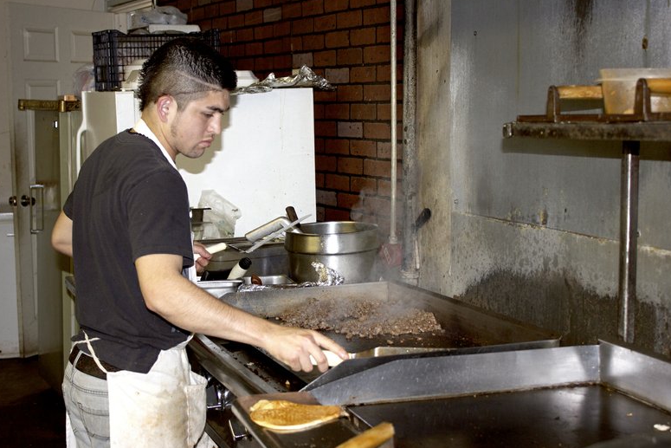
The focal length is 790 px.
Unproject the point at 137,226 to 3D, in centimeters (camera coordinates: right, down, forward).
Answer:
(-54, 1, 216)

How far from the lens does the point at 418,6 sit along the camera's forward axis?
3.72 metres

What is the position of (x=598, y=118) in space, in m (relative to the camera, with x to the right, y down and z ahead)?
(0.63, -0.25, 1.89)

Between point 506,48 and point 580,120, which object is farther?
point 506,48

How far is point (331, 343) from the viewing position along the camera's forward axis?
2214mm

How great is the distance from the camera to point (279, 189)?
4500 millimetres

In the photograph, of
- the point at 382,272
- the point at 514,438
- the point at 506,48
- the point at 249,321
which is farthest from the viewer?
the point at 382,272

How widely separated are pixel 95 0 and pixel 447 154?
509 centimetres

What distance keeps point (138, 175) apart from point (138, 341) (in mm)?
544

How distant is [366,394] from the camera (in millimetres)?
2080

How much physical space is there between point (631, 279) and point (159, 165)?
142 centimetres

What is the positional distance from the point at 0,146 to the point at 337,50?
4.13 m

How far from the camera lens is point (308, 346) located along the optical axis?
7.06ft

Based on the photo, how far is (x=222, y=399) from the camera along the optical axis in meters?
2.83

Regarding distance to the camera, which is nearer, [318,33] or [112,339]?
[112,339]

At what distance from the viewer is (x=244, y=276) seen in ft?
12.0

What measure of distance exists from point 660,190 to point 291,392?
140 cm

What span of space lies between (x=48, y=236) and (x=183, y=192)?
383cm

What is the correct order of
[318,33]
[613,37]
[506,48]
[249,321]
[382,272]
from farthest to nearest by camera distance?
[318,33] → [382,272] → [506,48] → [613,37] → [249,321]

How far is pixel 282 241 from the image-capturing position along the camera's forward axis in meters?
4.20

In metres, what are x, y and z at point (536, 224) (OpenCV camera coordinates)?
(0.80, 0.00, 3.14)

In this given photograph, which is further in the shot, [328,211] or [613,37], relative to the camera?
[328,211]

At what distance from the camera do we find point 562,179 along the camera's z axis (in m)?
3.00
